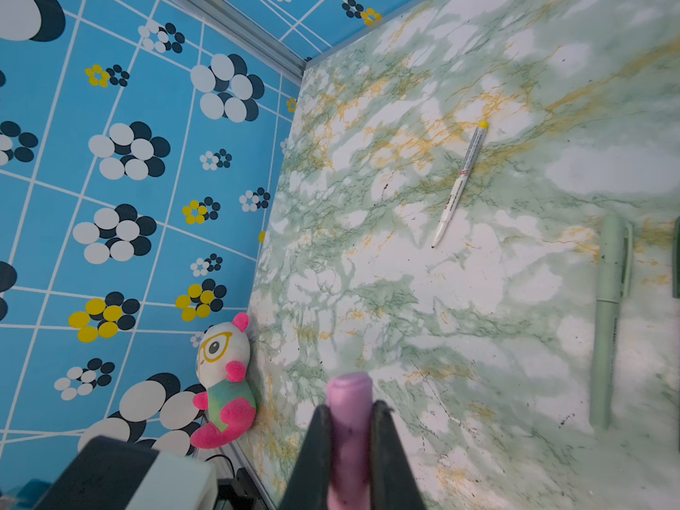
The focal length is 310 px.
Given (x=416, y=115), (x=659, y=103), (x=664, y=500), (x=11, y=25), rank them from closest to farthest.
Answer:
(x=664, y=500)
(x=659, y=103)
(x=416, y=115)
(x=11, y=25)

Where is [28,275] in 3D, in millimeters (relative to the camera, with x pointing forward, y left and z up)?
(496, 491, -29)

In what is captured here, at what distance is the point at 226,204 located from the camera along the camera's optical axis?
26.29 inches

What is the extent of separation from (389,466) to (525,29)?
1.253 feet

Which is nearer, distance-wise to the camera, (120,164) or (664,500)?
(664,500)

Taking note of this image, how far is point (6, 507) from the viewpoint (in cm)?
10.7

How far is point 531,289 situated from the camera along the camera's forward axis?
0.831ft

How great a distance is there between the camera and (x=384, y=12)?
0.502 metres

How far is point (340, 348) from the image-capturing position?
1.356ft

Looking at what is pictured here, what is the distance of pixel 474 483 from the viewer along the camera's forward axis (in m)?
0.262

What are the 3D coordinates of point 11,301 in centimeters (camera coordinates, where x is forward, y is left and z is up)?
(48.9, 50.8, -6.7)

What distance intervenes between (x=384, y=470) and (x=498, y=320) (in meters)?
0.240

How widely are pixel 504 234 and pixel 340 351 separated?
0.242 m

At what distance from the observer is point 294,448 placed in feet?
1.469

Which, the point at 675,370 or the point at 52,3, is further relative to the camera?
the point at 52,3

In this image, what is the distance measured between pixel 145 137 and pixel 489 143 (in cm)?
57.4

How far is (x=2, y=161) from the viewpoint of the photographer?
1.506 feet

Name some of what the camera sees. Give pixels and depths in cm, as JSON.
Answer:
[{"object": "plush toy", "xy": [225, 382], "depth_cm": 53.2}, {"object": "pink cap", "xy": [349, 435], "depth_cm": 8.5}, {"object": "yellow pen", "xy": [459, 184], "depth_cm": 31.2}]
